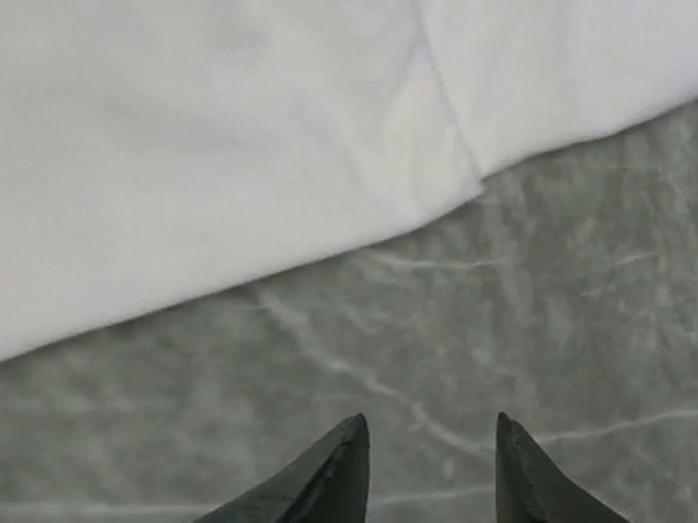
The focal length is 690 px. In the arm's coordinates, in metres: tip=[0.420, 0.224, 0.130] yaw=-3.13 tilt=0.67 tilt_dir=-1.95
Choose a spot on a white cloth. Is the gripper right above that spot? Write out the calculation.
White cloth: pixel (135, 126)
Spot straight below the gripper: (352, 320)
Gap right in the image ~ -0.067 m
Gap up in the image ~ 0.069 m
Image right, in the arm's axes = (cos(yaw), sin(yaw)) = (cos(-3.13), sin(-3.13)) = (-1.000, -0.012)
Image up, in the arm's axes = (-sin(yaw), cos(yaw)) = (0.012, -1.000)
Move = gap right * image right + gap up * image up = -0.067 * (-1.000, -0.012) + 0.069 * (0.012, -1.000) = (0.068, -0.068) m
New position = tip + move = (0.420, 0.224) + (0.068, -0.068) = (0.488, 0.156) m
Distance to move = sqrt(0.068**2 + (-0.068)**2) = 0.096 m
Lined up (within 0.02 m)? 0.096 >= 0.02, so no
